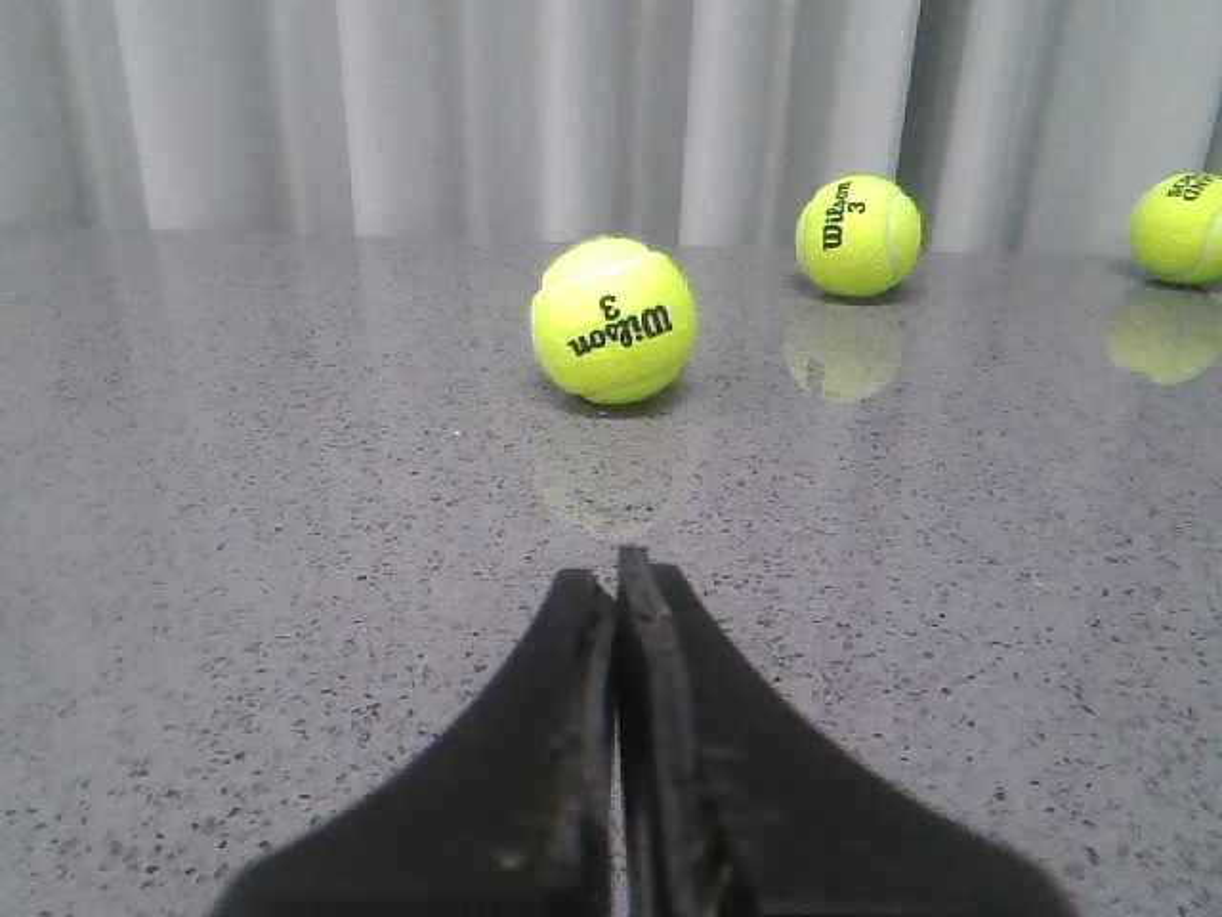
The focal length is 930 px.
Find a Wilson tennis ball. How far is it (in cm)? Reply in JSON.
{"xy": [1177, 218], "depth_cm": 54.7}
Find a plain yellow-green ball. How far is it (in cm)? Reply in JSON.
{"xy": [860, 228], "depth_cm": 50.2}
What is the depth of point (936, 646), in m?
0.249
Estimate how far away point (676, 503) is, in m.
0.316
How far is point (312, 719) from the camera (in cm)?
22.0
